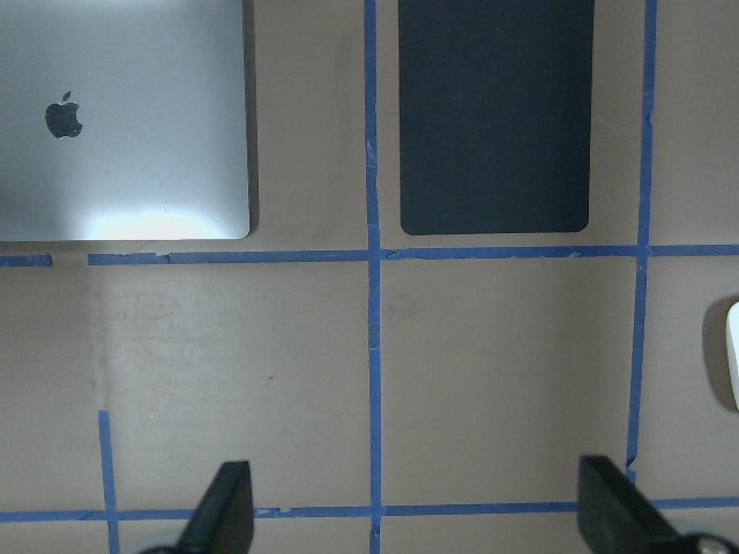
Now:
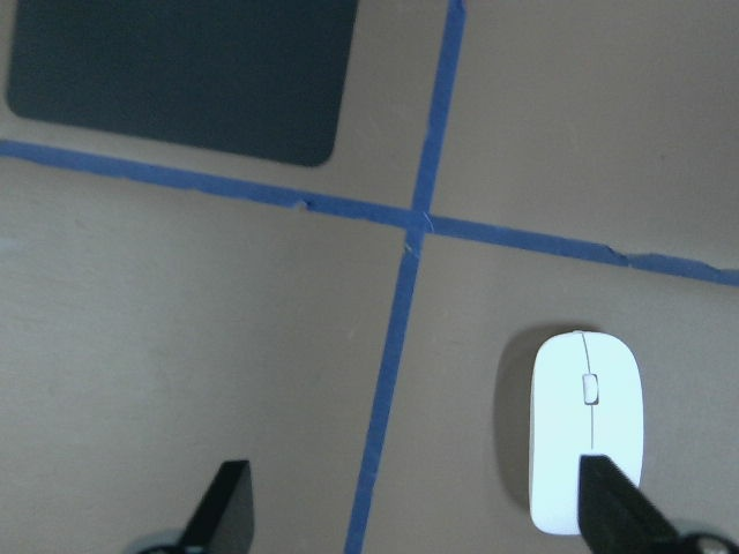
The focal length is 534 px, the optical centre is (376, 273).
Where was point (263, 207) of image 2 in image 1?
[553, 259]
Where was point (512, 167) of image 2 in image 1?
[693, 210]
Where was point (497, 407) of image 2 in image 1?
[705, 351]
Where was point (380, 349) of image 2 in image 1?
[631, 329]
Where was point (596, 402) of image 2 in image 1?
out of view
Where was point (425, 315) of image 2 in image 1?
[655, 305]
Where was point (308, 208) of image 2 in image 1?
[579, 255]
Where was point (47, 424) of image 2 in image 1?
[443, 408]
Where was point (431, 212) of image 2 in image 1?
[650, 244]
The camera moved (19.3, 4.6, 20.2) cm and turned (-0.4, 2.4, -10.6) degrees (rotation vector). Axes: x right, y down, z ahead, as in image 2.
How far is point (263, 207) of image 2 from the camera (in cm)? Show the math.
Same point in image 1: (553, 259)
Lens distortion: small
With the camera's turn undone = (553, 259) rotated by (0.4, -2.4, 10.6) degrees = (529, 286)
Parallax in x = 529 - 263 = 266 px
Pixels from centre = 529 - 376 = 153 px
Depth = (focal length * move right - pixels from centre * move ahead) / parallax = (534 * 19.3 - 153 * 20.2) / 266 = (10306.2 - 3090.6) / 266 = 7215.6 / 266 = 27.1 cm
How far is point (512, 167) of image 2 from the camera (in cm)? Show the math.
Same point in image 1: (693, 210)
Lens distortion: small
With the camera's turn undone = (693, 210) rotated by (0.4, -2.4, 10.6) degrees = (670, 264)
Parallax in x = 670 - 512 = 158 px
Pixels from centre = 670 - 376 = 294 px
Depth = (focal length * move right - pixels from centre * move ahead) / parallax = (534 * 19.3 - 294 * 20.2) / 158 = (10306.2 - 5938.8) / 158 = 4367.4 / 158 = 27.6 cm
